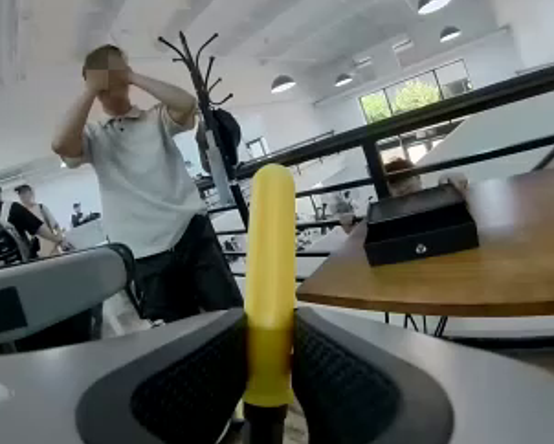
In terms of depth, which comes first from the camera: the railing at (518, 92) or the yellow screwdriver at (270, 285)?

the yellow screwdriver

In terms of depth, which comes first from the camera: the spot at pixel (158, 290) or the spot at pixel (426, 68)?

the spot at pixel (158, 290)

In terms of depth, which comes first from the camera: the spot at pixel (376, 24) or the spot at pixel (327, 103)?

the spot at pixel (376, 24)

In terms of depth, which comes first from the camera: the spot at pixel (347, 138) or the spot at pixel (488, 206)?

the spot at pixel (488, 206)

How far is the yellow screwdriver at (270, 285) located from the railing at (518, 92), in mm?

1037 mm

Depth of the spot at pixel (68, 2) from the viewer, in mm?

2191 mm

